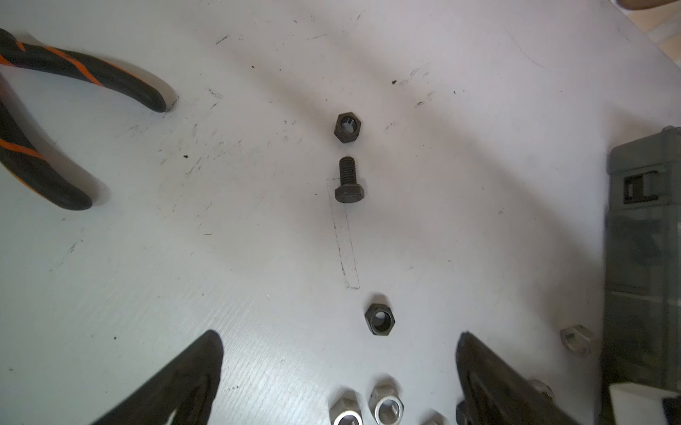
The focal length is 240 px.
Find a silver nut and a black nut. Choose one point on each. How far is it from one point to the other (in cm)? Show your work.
Silver nut: at (578, 338), depth ≈ 21.8 cm
Black nut: at (379, 316), depth ≈ 19.8 cm
Difference in the image plane ≈ 18.9 cm
Depth difference = 21.8 − 19.8 = 2.0 cm
Straight-line distance = √(difference in the image plane² + depth difference²) = √(18.9² + 2.0²) = 19.0 cm
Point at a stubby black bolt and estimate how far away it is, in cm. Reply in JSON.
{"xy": [351, 191], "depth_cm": 18.4}
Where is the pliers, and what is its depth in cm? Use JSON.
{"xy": [62, 191], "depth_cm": 15.3}
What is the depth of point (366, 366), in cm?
19.4
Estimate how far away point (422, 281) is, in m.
0.211
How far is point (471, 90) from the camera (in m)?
0.242
